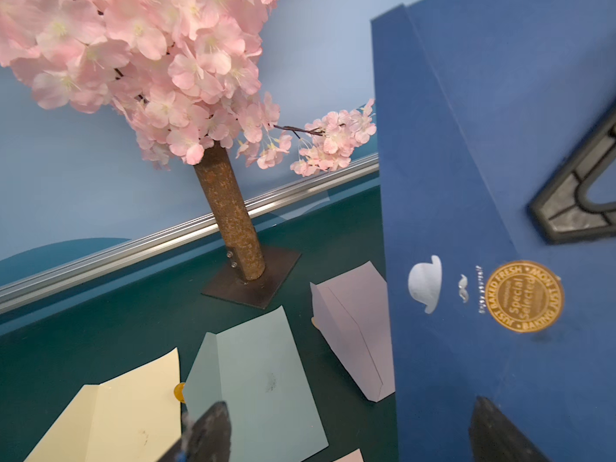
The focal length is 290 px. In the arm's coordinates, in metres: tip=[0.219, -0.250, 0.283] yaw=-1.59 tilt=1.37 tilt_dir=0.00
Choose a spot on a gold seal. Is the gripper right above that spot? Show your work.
Gold seal: pixel (525, 296)
Where the gripper would land: below the image
Error right in the image ≈ 0.059 m
Error up in the image ≈ 0.021 m
Image right, in the arm's axes = (cos(yaw), sin(yaw)) = (cos(-1.59), sin(-1.59)) = (-0.019, -1.000)
Image up, in the arm's axes = (-sin(yaw), cos(yaw)) = (1.000, -0.019)
Move = error right × image right + error up × image up = 0.059 × (-0.019, -1.000) + 0.021 × (1.000, -0.019) = (0.020, -0.059) m
Goal = tip + move = (0.219, -0.250) + (0.020, -0.059) = (0.239, -0.309) m
Distance to move = √(0.020² + (-0.059)²) = 0.062 m
Lined up (within 0.02 m)? 0.062 ≥ 0.02, so no
